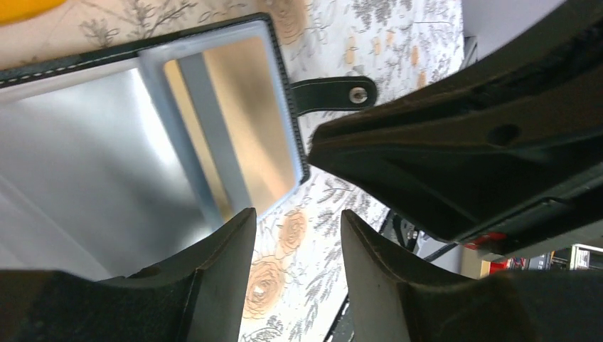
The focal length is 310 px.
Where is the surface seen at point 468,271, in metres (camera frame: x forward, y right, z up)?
(0.671, 0.367, -0.214)

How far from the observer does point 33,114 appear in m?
0.10

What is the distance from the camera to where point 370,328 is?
0.09 metres

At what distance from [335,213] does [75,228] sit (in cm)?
17.9

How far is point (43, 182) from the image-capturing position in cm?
10.3

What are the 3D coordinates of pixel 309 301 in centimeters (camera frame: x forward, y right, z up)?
(24.0, 0.5, -10.0)

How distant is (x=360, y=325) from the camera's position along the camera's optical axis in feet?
0.32

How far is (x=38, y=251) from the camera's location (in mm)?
104

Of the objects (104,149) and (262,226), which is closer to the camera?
(104,149)

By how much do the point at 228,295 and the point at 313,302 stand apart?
167 millimetres

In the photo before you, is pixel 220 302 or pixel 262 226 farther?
pixel 262 226

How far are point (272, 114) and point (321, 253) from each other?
127mm

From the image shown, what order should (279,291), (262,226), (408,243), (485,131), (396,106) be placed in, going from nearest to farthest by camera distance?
(485,131) < (396,106) < (262,226) < (279,291) < (408,243)

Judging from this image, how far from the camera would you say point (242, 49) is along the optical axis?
0.14 metres

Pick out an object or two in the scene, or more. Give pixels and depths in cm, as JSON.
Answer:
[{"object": "silver card", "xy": [85, 157], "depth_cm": 11.1}, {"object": "tan card", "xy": [249, 121], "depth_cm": 15.4}, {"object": "black snap strap", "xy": [331, 92], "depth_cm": 19.1}]

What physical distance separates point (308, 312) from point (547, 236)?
0.17 meters

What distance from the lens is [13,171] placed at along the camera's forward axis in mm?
97

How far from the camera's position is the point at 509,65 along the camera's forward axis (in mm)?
113
